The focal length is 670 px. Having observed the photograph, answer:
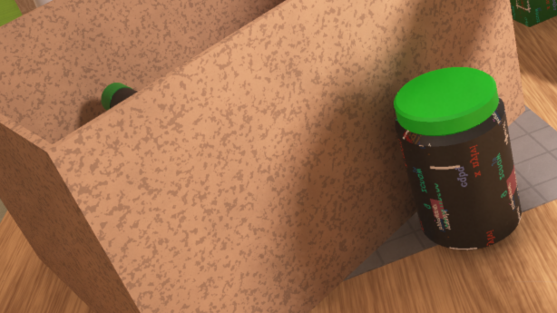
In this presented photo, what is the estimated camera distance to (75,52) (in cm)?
64.8

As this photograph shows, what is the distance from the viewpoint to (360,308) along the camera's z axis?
0.495 metres

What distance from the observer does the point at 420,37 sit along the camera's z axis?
51.2 cm

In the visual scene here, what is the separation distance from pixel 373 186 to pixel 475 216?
80mm

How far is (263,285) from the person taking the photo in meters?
0.469

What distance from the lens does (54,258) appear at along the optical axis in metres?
0.580

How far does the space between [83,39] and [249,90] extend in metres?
0.295

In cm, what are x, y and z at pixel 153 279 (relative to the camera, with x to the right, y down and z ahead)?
(-7.5, 7.5, 40.9)

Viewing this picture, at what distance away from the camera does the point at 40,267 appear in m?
0.671

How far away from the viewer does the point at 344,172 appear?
1.620ft

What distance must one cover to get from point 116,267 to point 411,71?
10.46 inches

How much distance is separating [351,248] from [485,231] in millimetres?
100

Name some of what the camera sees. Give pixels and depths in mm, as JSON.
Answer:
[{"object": "jar", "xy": [458, 157], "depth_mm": 454}]

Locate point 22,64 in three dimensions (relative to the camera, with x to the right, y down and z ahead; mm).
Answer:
(-237, -85, 619)

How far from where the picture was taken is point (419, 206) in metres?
0.508
